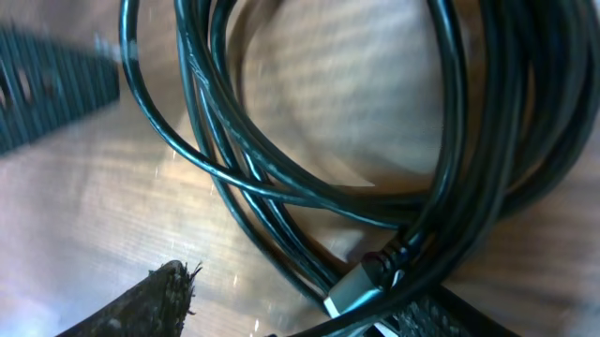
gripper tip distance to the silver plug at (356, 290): 20 millimetres.
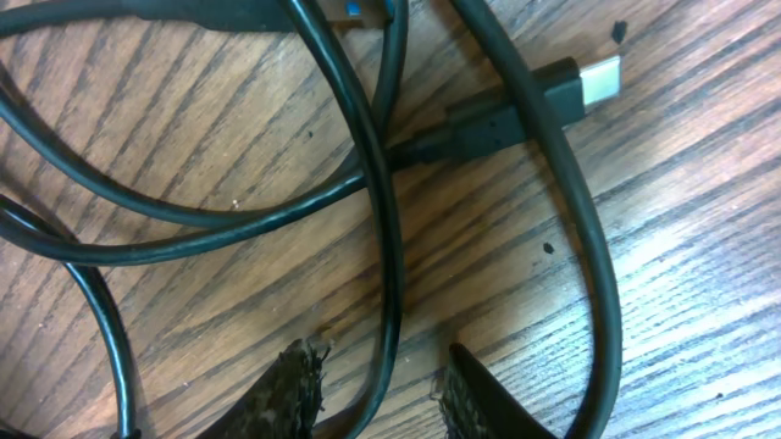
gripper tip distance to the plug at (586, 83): 73 millimetres.
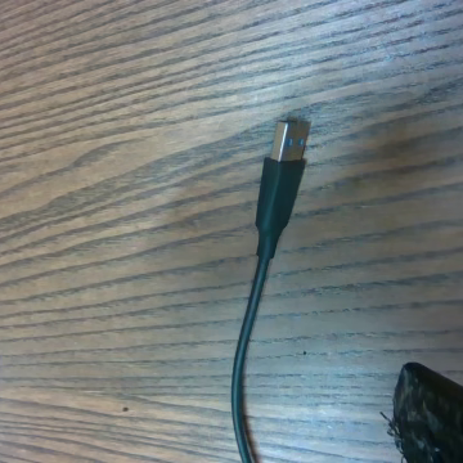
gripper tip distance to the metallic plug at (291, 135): 83 millimetres.
